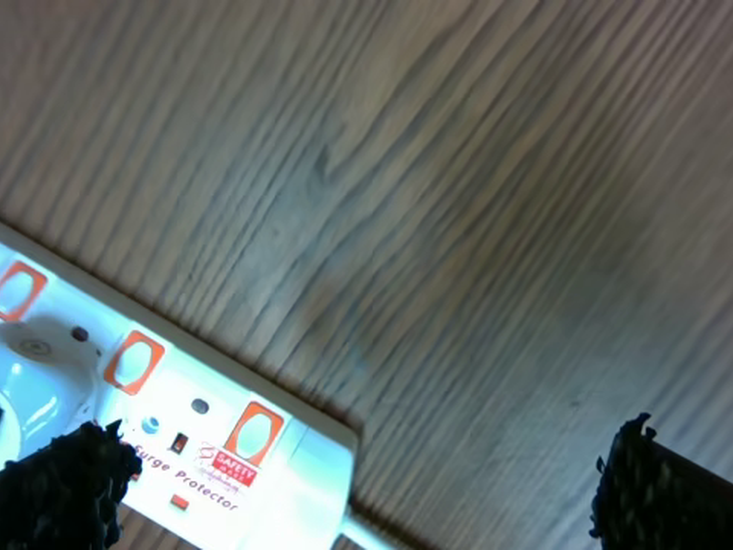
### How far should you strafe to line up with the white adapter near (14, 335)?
From here, 4.8 inches to the left.

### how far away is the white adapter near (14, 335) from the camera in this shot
Around 6.7 inches.

